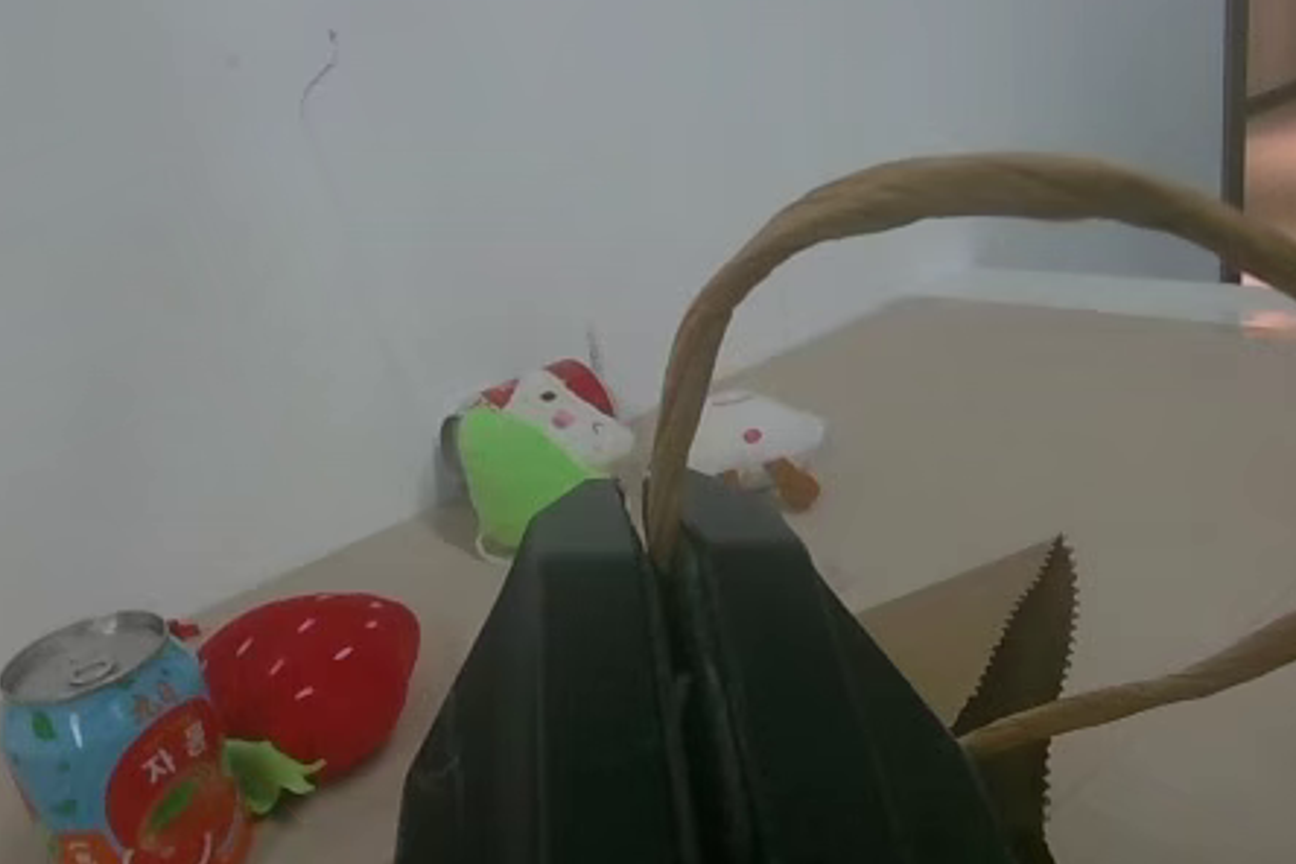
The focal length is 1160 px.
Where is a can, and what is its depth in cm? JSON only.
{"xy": [112, 739], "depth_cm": 35.4}
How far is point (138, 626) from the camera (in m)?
0.390
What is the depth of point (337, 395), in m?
0.616
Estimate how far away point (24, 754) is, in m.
0.354
